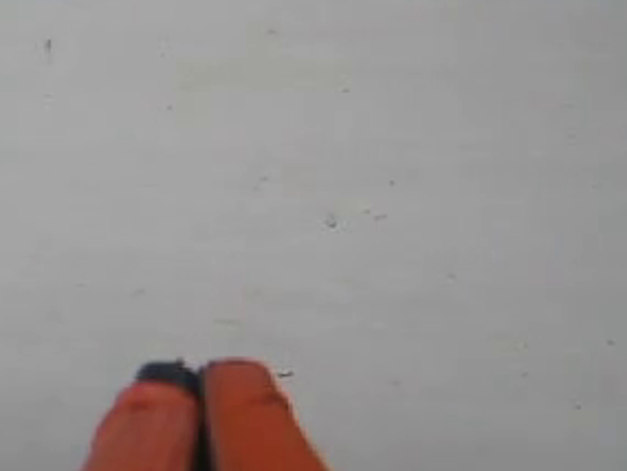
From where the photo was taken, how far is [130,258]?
1.299 feet

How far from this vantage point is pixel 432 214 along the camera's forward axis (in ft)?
1.384

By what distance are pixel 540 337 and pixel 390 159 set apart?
0.107 m

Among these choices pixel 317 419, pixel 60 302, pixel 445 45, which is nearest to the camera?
pixel 317 419

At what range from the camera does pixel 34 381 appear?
350 millimetres

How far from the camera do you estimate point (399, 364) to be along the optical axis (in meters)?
0.363

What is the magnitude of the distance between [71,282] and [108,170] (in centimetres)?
6.7

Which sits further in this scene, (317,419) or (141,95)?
(141,95)

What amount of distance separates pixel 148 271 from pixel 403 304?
0.092 meters

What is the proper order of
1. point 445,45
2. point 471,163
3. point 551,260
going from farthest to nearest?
point 445,45, point 471,163, point 551,260

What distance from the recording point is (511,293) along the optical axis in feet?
1.279

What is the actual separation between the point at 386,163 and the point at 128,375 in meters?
0.149

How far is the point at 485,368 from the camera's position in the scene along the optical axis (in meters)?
0.363

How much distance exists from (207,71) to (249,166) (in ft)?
0.249

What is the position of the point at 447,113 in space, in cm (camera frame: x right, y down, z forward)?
(5.8, -5.3, 47.4)

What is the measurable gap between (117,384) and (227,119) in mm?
154

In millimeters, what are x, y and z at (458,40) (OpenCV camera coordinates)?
(69, -93, 522)

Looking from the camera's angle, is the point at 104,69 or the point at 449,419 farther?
the point at 104,69

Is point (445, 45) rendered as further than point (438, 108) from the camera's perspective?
Yes

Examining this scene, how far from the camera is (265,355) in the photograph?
1.189 feet

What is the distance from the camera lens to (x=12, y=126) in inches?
18.01

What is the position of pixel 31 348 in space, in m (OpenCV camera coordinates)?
(-0.094, 0.038, 0.360)

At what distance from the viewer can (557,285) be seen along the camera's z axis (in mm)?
395
